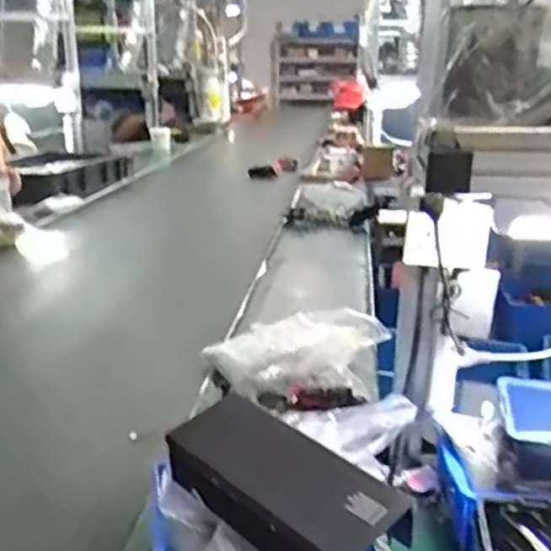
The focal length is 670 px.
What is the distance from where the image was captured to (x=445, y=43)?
629 millimetres

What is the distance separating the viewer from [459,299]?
75.8 centimetres

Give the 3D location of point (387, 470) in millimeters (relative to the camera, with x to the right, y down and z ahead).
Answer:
(140, 244, 824)

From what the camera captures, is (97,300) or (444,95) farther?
(97,300)

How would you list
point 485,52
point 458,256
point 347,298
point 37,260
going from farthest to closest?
point 37,260, point 347,298, point 458,256, point 485,52

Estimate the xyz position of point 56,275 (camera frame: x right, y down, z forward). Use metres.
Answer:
(-0.773, 0.001, 2.375)

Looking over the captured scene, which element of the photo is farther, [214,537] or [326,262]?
[326,262]

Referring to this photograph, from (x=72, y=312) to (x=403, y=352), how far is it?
1792 mm

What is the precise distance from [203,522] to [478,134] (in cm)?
44.5

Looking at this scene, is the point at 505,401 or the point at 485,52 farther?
the point at 505,401

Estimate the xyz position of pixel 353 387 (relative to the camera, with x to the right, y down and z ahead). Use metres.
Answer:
(0.123, 0.178, 1.047)

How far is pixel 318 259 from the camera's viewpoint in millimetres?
1914

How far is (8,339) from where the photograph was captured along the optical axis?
2112 millimetres

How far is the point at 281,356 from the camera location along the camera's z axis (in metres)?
1.09

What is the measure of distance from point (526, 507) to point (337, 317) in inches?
22.38

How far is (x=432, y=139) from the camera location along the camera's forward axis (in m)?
0.60

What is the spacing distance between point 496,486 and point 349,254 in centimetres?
135.8

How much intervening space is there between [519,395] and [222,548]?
0.38m

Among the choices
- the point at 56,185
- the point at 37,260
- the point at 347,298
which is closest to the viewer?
the point at 347,298

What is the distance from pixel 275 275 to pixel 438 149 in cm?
124.3

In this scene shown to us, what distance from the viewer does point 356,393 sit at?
3.398ft

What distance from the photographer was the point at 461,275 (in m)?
0.76

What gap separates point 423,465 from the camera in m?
0.88
